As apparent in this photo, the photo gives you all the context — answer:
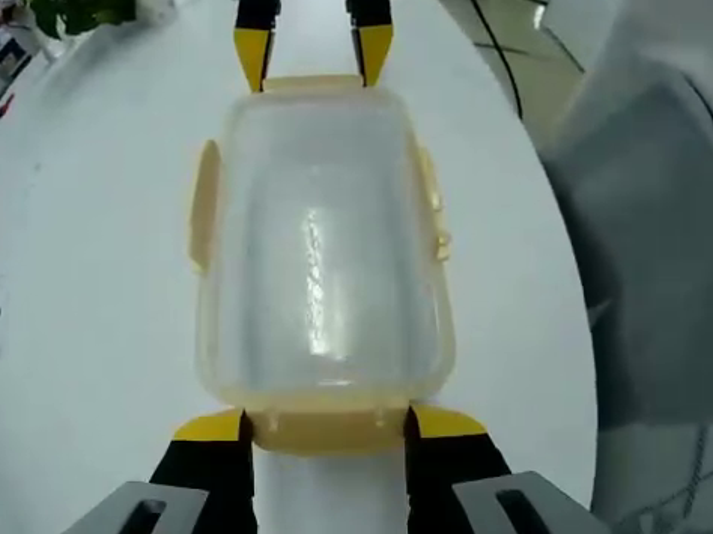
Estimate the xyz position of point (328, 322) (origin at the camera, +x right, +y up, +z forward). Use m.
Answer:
(-0.017, -0.034, 0.190)

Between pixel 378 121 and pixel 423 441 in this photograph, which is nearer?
pixel 423 441

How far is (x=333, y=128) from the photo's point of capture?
232mm

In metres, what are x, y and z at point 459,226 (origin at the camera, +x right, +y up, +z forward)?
(0.078, 0.030, 0.230)

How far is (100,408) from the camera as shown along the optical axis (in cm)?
16.8

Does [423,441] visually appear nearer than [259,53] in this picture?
Yes

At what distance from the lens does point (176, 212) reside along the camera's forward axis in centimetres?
22.7

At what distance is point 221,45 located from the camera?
0.319m

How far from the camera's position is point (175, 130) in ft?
0.858

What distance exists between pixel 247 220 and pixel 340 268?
73mm

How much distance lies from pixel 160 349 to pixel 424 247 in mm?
197

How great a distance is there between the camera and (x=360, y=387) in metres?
0.179

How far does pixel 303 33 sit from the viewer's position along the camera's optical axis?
0.325 meters

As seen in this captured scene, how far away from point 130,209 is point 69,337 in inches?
5.07

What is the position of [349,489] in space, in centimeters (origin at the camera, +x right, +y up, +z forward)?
(-0.1, -13.9, 16.4)

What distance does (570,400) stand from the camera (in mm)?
185

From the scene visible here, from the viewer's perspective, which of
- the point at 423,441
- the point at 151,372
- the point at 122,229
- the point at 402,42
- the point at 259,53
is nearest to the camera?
the point at 423,441

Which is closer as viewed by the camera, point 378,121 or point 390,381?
point 390,381

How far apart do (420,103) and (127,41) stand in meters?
0.545

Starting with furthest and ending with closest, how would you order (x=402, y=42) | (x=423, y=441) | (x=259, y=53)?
(x=402, y=42)
(x=259, y=53)
(x=423, y=441)

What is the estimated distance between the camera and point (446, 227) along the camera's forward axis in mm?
229

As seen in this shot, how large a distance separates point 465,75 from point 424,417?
34.8 cm

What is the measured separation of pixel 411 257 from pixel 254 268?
10.1 cm
